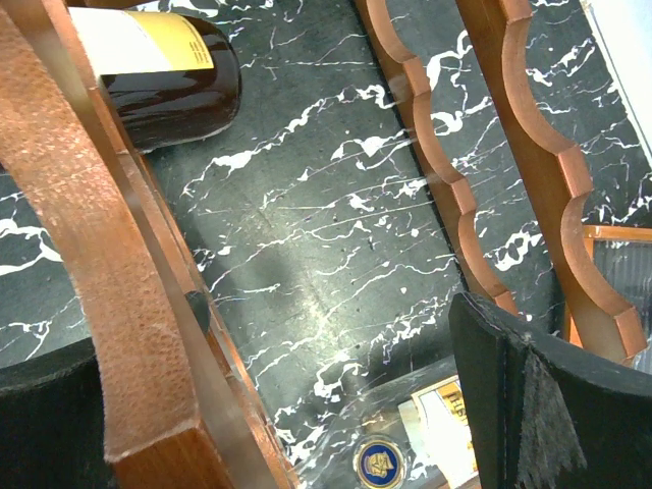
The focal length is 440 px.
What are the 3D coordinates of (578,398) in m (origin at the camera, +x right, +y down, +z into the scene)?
(0.039, 0.024, 0.065)

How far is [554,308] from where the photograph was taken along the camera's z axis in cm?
39.7

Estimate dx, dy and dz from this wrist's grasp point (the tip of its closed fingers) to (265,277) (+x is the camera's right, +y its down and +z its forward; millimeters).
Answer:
(-48, 6, 194)

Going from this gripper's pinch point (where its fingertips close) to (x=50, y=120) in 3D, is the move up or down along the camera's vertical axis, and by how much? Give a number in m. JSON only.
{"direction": "up", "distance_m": 0.038}

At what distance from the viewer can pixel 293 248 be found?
0.348m

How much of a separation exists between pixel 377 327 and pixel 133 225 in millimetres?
308

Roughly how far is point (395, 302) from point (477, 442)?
0.248m

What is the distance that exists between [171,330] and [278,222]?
0.276 m

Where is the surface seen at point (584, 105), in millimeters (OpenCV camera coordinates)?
(246, -132, 404)

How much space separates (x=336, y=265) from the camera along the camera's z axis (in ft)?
1.164

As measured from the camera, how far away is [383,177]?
1.189 feet

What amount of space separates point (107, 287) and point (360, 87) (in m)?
0.324

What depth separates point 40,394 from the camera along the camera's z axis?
2.81 inches

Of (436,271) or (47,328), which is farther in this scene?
(436,271)

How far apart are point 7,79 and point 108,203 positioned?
21mm

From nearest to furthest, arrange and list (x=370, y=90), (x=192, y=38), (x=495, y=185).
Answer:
(x=192, y=38)
(x=370, y=90)
(x=495, y=185)

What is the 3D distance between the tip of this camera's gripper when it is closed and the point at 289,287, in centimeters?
20.1

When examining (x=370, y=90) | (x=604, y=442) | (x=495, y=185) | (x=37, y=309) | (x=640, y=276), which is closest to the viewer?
(x=604, y=442)

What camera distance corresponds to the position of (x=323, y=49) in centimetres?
35.2

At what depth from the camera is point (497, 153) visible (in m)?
0.385

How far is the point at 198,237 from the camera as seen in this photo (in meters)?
0.334

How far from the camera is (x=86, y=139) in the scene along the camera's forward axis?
69mm

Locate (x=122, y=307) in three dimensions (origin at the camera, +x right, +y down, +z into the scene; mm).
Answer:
(-32, 10, 71)

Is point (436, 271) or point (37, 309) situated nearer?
point (37, 309)

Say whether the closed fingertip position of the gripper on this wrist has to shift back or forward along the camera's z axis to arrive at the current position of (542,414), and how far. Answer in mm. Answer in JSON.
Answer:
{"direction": "back", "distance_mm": 72}

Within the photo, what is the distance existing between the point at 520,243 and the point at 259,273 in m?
0.233
